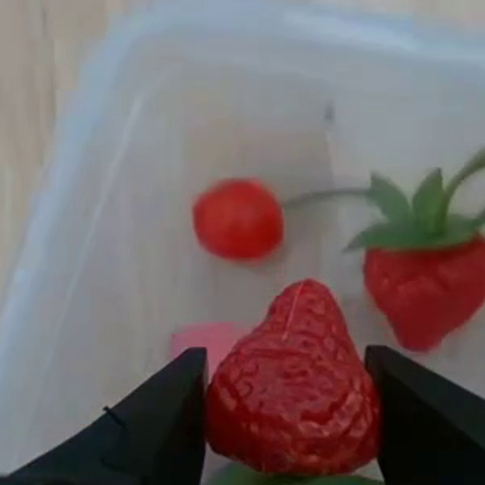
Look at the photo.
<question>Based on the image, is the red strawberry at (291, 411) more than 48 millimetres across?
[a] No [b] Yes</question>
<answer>a</answer>
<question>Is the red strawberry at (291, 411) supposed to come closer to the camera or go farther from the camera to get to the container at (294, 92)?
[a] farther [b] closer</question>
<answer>a</answer>
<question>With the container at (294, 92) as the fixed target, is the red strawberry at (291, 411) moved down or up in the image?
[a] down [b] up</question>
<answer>b</answer>
